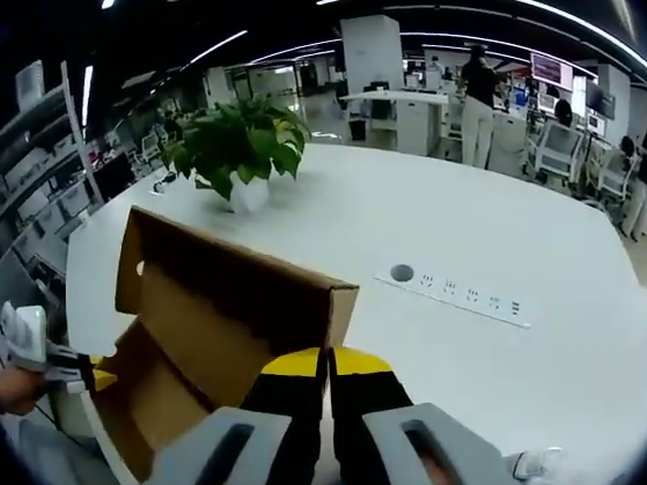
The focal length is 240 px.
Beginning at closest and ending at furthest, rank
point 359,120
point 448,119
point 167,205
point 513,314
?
point 513,314, point 167,205, point 448,119, point 359,120

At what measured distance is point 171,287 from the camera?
237 mm

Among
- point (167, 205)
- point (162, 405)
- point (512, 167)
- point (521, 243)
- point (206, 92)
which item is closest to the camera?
point (162, 405)

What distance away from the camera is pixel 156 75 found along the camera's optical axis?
12.345 ft

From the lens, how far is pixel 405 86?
418.6cm

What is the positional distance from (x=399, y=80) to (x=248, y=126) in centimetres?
510.5

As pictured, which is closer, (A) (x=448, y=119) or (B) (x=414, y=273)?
(B) (x=414, y=273)

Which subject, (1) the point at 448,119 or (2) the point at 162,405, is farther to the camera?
(1) the point at 448,119

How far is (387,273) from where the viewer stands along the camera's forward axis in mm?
407

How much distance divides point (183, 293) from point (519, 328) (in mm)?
460

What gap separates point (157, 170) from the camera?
51.40 inches

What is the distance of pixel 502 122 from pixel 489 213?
7.419ft

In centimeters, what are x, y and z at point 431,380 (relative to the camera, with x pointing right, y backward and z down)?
(13.6, -25.2, 17.5)

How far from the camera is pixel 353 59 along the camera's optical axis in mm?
4190

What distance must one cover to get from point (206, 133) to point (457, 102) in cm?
261.3

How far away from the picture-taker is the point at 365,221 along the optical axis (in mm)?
532

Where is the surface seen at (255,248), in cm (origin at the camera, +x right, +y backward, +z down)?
(-14.6, -50.8, 1.2)

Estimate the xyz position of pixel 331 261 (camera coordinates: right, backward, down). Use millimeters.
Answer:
(15, -450, 34)

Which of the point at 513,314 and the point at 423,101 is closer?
the point at 513,314

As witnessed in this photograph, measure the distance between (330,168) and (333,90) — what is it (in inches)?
208.42

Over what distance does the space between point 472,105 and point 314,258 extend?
2.358 m

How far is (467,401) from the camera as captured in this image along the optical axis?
0.710 feet

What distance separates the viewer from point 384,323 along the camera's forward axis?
333 mm
